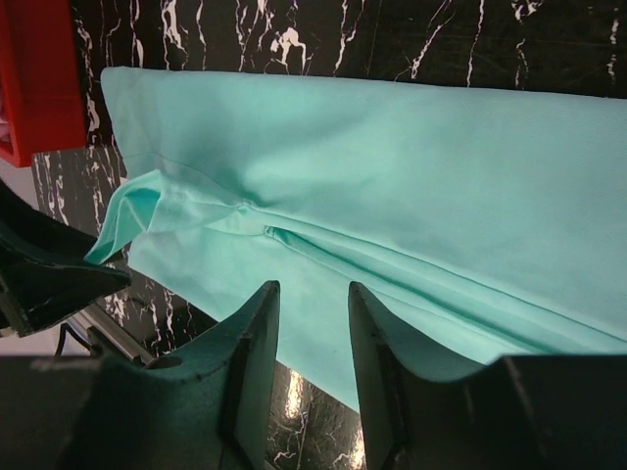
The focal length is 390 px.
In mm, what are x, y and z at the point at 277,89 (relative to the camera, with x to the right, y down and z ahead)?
(-26, -98, 251)

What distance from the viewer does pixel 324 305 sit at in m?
0.280

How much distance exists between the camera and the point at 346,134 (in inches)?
8.92

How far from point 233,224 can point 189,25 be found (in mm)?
160

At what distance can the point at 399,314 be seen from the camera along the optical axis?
24.1cm

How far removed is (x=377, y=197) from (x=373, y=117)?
1.76 inches

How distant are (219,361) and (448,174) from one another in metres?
0.164

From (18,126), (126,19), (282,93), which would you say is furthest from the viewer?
(18,126)

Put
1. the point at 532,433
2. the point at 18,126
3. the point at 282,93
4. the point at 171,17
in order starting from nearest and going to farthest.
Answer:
the point at 532,433 → the point at 282,93 → the point at 171,17 → the point at 18,126

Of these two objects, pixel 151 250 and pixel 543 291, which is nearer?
pixel 543 291

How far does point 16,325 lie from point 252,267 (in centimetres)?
17.6

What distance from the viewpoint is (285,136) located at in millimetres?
254

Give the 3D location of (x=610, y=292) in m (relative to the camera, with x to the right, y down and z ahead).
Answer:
(0.131, 0.024, 0.169)

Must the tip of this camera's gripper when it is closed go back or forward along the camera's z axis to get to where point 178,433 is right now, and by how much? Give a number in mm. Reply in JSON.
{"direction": "back", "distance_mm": 97}

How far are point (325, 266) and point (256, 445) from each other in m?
0.177

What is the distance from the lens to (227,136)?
28.8 cm

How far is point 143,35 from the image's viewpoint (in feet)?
1.111

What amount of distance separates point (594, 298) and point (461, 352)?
7.5 centimetres

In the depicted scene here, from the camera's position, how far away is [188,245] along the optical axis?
37.9cm

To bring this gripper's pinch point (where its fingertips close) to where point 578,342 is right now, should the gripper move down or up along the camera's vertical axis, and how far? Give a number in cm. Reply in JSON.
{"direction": "down", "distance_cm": 3.1}

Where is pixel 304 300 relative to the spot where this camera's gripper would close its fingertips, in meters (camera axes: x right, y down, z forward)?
(-0.008, 0.027, 0.144)

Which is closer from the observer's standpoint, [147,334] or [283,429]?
[283,429]

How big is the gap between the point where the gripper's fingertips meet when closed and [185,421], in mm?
97

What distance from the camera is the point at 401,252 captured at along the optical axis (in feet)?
0.745

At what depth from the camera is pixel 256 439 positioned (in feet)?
0.314

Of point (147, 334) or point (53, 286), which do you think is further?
point (147, 334)

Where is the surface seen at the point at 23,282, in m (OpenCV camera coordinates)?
(-0.208, 0.031, 0.268)
